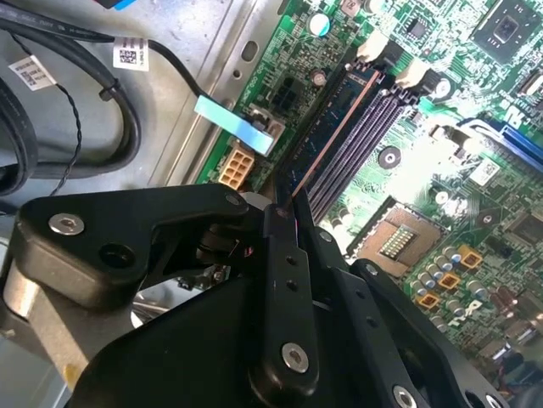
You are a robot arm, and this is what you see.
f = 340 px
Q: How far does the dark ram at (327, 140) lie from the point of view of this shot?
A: The z-distance from the camera to the dark ram at (327, 140) is 0.140m.
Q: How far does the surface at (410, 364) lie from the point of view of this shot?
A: The z-distance from the camera to the surface at (410, 364) is 0.091m.
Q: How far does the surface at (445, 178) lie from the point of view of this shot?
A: The z-distance from the camera to the surface at (445, 178) is 0.178m.
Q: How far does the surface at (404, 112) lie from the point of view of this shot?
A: The z-distance from the camera to the surface at (404, 112) is 0.159m.
